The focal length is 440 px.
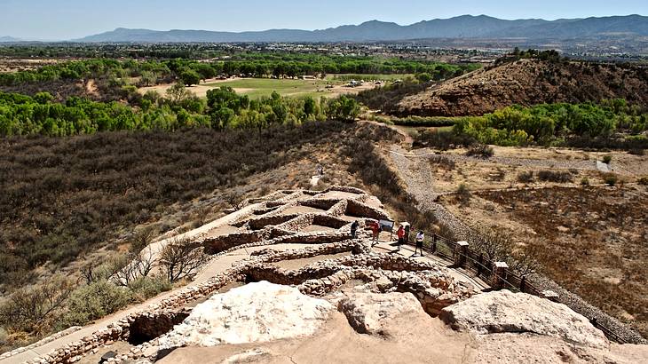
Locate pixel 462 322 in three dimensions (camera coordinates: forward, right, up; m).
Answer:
(10.29, 3.24, -3.28)

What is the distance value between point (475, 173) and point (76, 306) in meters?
35.0

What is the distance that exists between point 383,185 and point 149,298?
21.5 m

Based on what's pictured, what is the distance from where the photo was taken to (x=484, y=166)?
42969 mm

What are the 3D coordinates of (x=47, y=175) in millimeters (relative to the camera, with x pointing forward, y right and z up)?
(34000, -21296, 513)

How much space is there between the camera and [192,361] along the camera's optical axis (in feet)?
31.1

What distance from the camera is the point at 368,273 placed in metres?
14.7

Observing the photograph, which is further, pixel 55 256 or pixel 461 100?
pixel 461 100

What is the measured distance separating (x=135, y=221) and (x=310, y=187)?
11390mm

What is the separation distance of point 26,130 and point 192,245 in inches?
1717

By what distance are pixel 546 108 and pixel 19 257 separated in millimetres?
64410

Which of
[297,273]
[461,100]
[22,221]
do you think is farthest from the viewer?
[461,100]

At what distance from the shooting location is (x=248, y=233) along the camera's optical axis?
2025cm

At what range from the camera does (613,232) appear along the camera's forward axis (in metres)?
27.5

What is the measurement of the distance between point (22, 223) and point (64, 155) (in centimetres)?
1474

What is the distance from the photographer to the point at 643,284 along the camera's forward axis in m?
20.4

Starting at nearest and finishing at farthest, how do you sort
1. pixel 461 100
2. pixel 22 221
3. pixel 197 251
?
pixel 197 251 → pixel 22 221 → pixel 461 100

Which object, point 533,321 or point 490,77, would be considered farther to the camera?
point 490,77

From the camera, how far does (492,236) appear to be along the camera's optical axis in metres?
25.8

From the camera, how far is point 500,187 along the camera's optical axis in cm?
3684

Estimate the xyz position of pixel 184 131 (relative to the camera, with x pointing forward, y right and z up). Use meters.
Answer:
(51.62, -16.35, 5.87)

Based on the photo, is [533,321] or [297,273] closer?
[533,321]

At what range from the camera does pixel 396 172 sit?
126 ft
